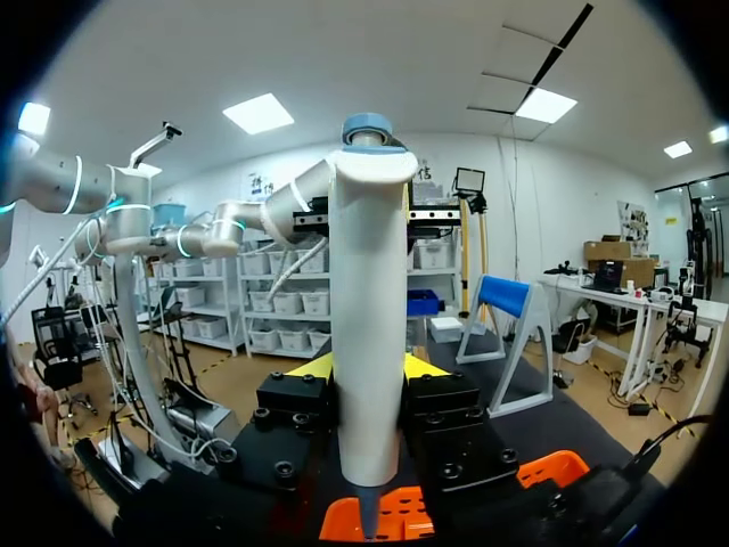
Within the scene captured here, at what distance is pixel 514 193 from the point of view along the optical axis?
252.3 centimetres

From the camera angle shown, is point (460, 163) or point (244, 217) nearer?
point (244, 217)

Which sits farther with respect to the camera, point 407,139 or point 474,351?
point 407,139

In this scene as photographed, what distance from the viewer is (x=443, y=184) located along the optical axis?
103.40 inches

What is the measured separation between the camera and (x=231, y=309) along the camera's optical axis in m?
2.66

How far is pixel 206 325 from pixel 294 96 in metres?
2.87

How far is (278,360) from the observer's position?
2.39m

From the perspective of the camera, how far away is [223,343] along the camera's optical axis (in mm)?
2490

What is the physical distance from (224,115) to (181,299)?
2403mm

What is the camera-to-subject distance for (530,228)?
8.248 feet

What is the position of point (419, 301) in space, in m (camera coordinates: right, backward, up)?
(0.450, -2.114, -0.314)

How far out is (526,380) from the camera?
47.2 centimetres

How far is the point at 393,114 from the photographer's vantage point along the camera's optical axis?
2.25 m

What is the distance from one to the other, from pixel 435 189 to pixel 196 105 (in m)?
2.79

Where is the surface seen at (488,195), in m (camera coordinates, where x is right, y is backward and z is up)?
(1.430, -2.564, 0.856)

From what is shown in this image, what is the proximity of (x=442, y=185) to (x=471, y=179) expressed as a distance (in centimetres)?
78.8

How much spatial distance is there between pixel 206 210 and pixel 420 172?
3.13 m

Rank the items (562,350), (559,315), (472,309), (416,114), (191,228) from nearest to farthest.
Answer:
1. (472,309)
2. (191,228)
3. (562,350)
4. (416,114)
5. (559,315)

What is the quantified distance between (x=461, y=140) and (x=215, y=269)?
339.0 cm

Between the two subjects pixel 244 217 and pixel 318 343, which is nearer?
pixel 244 217

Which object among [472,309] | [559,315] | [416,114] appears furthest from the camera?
[559,315]

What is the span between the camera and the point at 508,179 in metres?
2.52

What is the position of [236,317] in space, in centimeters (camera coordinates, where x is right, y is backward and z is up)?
(-172.3, -272.5, -65.9)
